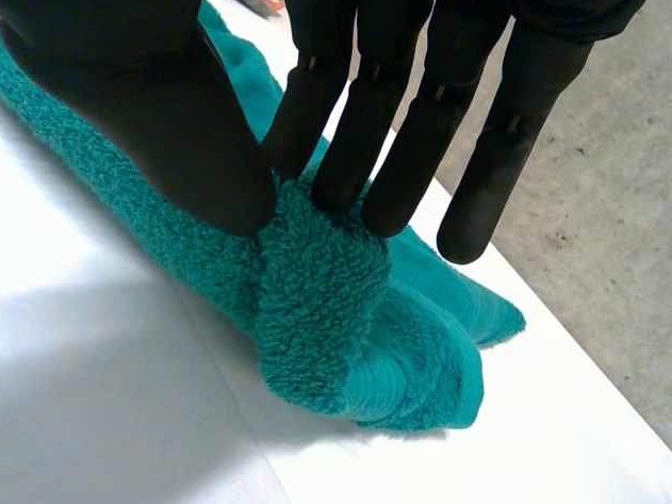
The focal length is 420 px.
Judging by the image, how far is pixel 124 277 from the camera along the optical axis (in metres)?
0.158

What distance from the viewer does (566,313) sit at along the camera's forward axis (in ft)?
1.914

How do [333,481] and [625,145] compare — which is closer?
[333,481]

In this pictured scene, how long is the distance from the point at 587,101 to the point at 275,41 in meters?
0.420

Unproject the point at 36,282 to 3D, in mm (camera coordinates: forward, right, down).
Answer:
(136, -98, 10)

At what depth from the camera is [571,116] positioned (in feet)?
1.839

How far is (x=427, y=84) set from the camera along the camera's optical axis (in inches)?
4.97

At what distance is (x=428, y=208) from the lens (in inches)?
20.70

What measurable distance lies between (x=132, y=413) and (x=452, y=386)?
0.132 m

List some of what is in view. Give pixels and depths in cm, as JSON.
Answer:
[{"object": "towel", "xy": [325, 306], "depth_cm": 13.6}, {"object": "table", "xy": [123, 402], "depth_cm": 12.9}]

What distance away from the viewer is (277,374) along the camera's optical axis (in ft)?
0.445

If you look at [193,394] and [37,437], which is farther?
[193,394]

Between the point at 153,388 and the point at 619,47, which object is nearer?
the point at 153,388

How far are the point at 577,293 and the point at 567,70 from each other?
55.3 centimetres

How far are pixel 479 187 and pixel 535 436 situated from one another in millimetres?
251

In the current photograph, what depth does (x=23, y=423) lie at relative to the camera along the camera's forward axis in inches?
4.37

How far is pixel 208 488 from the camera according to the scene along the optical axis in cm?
12.8

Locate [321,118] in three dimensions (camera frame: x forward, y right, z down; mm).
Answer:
(131, -5, -42)
